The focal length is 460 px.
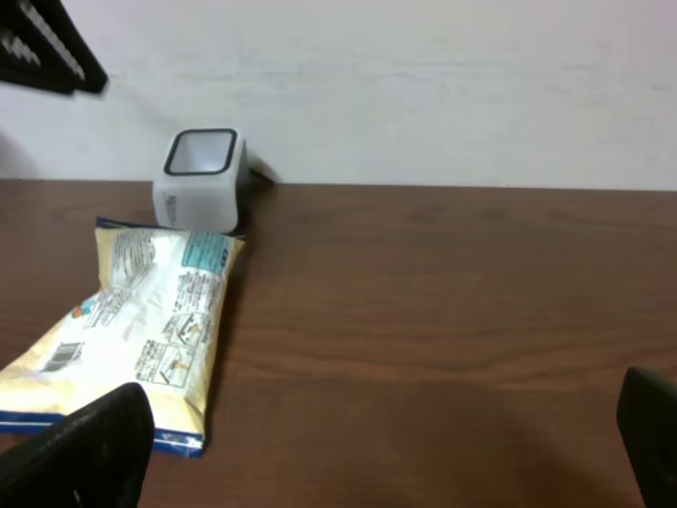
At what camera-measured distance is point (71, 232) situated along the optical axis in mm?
541

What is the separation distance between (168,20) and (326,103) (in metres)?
0.204

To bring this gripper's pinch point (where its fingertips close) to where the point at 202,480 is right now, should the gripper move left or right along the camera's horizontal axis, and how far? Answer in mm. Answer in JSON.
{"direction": "left", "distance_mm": 84}

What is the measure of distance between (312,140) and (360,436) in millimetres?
410

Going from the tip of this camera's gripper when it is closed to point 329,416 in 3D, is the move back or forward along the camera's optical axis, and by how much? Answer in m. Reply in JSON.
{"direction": "forward", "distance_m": 0.200}

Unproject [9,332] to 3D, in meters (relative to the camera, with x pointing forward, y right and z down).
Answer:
(0.393, -0.267, 0.064)

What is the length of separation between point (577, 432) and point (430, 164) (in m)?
0.392

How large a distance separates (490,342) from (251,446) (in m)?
0.184

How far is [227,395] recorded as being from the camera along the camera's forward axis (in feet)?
1.035

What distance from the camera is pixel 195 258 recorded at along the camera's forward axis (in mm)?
382

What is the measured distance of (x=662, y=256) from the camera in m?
0.423

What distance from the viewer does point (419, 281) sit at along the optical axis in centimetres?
41.5

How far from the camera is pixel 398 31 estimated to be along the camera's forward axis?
1.672 ft

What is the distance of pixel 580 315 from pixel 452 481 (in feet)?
0.620

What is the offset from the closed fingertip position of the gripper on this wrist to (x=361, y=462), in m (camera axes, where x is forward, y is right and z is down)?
(0.170, 0.006, 0.086)

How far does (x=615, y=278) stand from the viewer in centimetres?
39.6

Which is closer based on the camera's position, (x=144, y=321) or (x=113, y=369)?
(x=113, y=369)

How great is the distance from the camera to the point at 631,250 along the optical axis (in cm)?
43.6

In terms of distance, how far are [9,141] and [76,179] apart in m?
0.098

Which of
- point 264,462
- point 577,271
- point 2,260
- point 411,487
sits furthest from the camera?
point 2,260

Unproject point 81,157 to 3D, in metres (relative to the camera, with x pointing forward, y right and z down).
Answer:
(0.663, -0.356, -0.135)

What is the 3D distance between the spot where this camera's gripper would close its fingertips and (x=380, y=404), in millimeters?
216

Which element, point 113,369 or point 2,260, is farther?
point 2,260

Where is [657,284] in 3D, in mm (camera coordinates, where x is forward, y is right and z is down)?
(386, 287, 27)

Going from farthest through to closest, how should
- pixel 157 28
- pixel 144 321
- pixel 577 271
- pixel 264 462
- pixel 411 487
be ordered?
pixel 157 28 → pixel 577 271 → pixel 144 321 → pixel 264 462 → pixel 411 487

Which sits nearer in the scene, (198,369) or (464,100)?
(198,369)

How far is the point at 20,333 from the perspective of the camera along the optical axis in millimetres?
390
